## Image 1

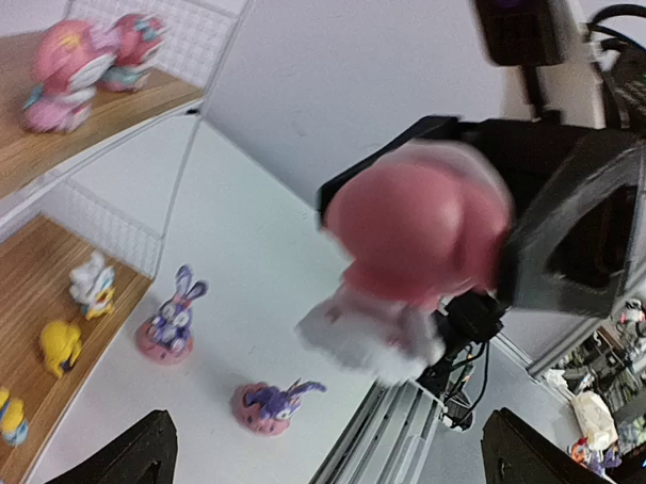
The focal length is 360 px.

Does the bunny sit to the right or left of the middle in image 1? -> left
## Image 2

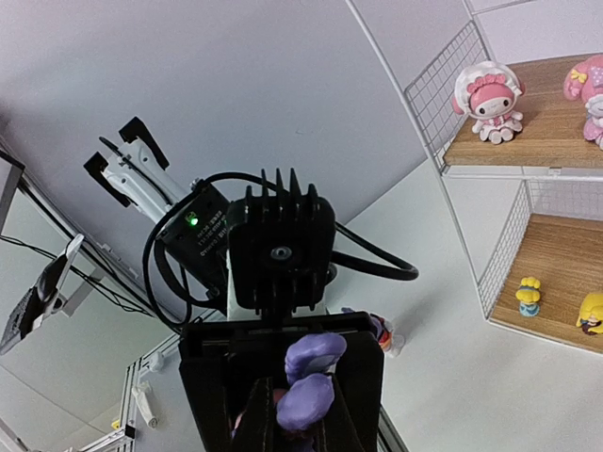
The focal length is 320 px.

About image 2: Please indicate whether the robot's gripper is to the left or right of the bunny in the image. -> left
